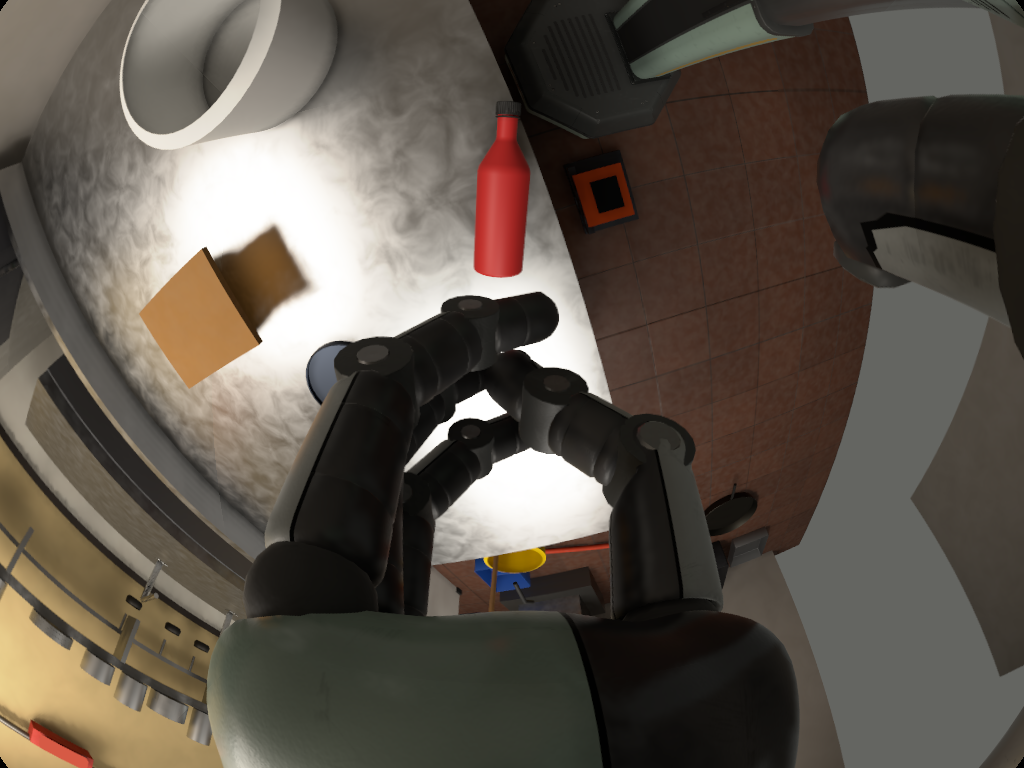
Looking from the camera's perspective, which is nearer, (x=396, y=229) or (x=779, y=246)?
(x=396, y=229)

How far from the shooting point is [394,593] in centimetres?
6.2

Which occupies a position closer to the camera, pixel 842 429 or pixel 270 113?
pixel 270 113

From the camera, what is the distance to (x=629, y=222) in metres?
1.354

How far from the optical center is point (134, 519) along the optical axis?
3.665ft

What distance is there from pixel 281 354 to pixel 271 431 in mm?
230

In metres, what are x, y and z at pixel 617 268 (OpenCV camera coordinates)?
(0.429, -0.470, 1.466)

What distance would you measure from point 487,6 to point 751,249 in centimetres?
145.2

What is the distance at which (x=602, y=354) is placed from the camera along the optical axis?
66.98 inches

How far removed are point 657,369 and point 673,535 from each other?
181.5cm

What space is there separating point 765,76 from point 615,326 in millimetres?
1330

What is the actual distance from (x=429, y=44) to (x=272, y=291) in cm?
47.5

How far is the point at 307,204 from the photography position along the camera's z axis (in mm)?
488

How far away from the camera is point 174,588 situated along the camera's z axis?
1.631 meters

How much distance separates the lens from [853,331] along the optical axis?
1607 mm

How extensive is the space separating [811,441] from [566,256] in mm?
2641

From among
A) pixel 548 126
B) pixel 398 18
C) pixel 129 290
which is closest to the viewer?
pixel 398 18

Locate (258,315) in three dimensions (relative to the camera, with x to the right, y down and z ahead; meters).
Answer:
(-0.469, -0.127, 0.592)

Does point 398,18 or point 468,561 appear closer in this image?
point 398,18

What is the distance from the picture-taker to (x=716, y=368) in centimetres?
175.1

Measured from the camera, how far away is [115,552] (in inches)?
51.04

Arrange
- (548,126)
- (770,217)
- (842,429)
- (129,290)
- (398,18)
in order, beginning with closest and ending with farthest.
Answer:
(398,18) < (129,290) < (548,126) < (770,217) < (842,429)

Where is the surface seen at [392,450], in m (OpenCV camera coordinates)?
(-0.020, 0.011, 0.061)
